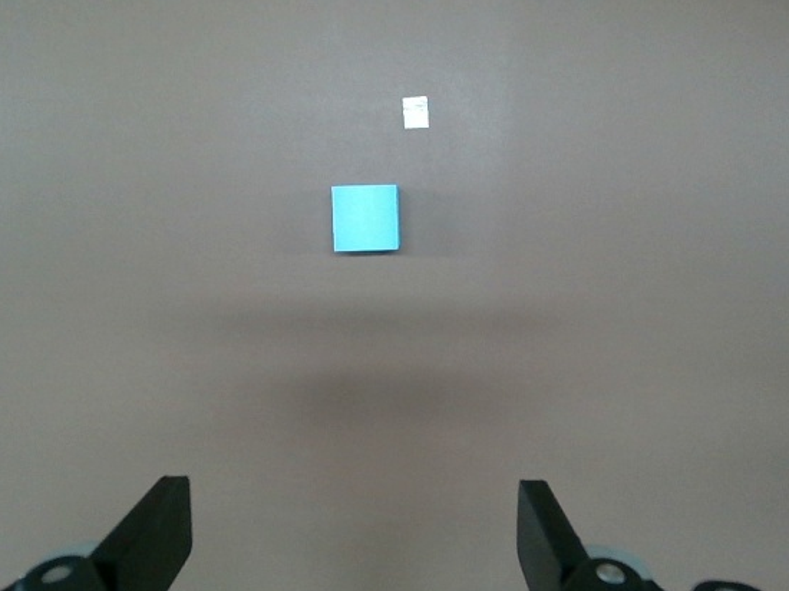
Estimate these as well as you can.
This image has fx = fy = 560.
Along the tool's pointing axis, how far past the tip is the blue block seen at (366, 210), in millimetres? 363 millimetres
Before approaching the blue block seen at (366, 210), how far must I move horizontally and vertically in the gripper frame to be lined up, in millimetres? 14 millimetres left / 96 millimetres up
